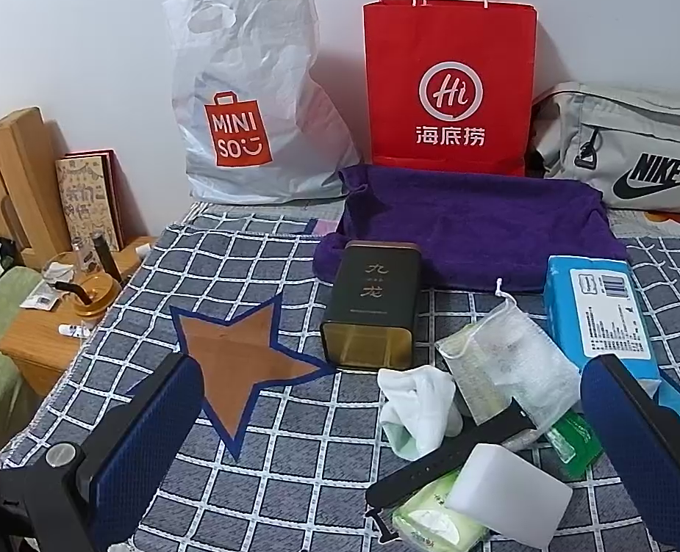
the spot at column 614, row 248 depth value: 45 cm
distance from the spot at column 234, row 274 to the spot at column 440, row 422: 31 cm
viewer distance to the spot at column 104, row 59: 71 cm
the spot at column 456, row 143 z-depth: 59 cm
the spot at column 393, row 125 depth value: 60 cm
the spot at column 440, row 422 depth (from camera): 32 cm
